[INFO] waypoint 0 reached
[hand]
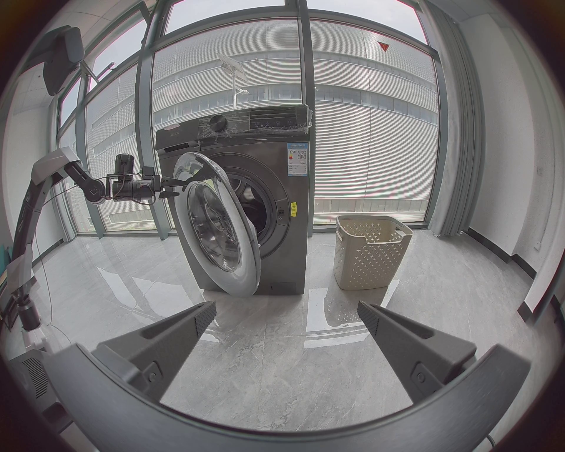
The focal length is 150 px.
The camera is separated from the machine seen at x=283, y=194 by 54 centimetres.
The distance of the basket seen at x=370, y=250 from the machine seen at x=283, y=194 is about 48 centimetres.
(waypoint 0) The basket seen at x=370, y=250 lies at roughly 65 centimetres from the camera.
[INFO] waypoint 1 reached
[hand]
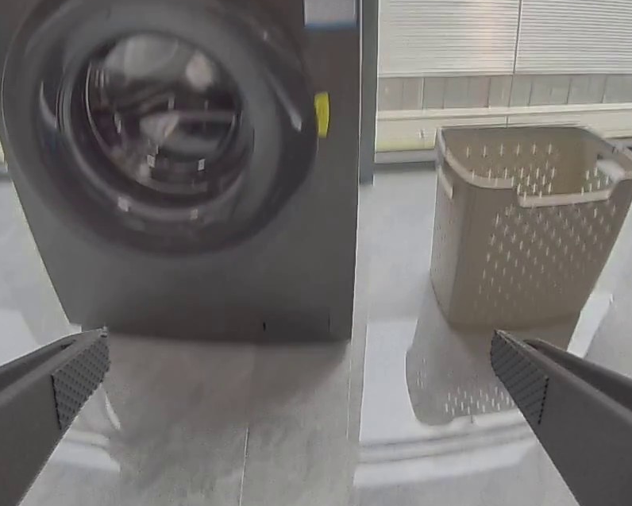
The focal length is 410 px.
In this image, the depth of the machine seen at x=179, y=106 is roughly 57 centimetres.
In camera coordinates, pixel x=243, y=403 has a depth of 75 centimetres.
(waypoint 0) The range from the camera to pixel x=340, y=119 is 105 centimetres.
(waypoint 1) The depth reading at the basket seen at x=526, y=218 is 68 centimetres.
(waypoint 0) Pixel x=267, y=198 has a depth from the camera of 55 centimetres.
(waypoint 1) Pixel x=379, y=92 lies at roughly 131 centimetres from the camera.
